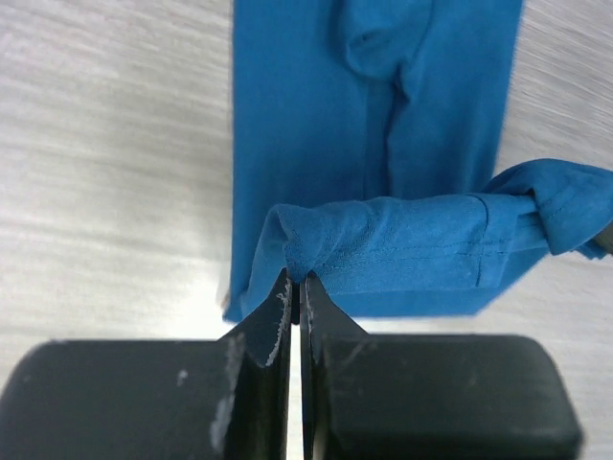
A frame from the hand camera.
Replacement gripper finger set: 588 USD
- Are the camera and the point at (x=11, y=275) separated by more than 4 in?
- Yes
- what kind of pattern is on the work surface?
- It has a pale, streaky wood-grain pattern.
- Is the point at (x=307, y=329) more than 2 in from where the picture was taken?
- Yes
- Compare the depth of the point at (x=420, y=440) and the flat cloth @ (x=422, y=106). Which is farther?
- The flat cloth @ (x=422, y=106)
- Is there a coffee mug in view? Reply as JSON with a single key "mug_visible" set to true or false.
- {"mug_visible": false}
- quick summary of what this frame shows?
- Black gripper fingers are at a partly folded blue fabric item lying on a light wood-look surface, with part of the fabric lifted toward the right edge.
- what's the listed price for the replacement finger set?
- 588 USD
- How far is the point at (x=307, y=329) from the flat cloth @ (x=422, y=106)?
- Approximately 9 in
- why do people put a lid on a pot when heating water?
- A lid traps heat and steam, so the water boils faster.
